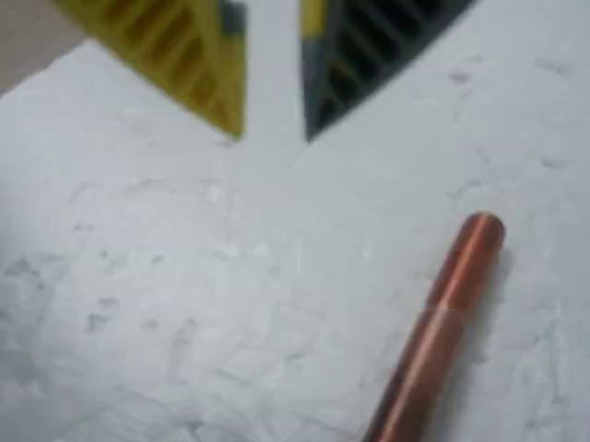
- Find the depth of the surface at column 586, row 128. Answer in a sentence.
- The surface at column 586, row 128 is at a depth of 18.8 centimetres.
